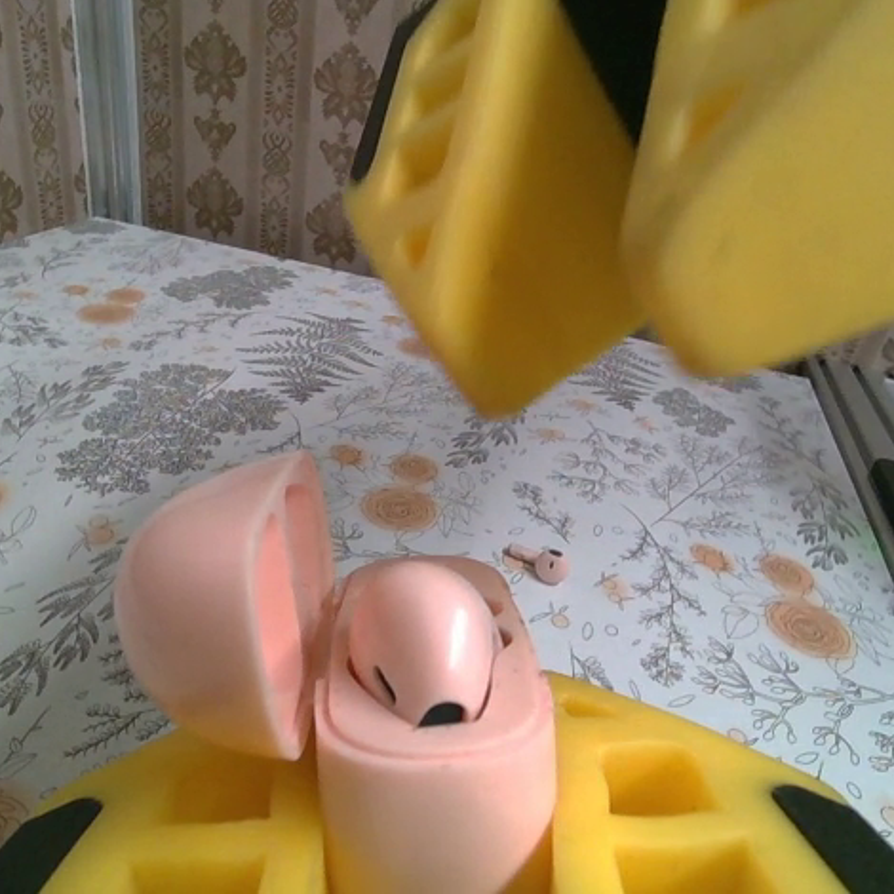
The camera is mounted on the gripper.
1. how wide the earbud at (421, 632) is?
About 1.3 centimetres across.
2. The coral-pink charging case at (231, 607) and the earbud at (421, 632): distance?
approx 1.5 centimetres
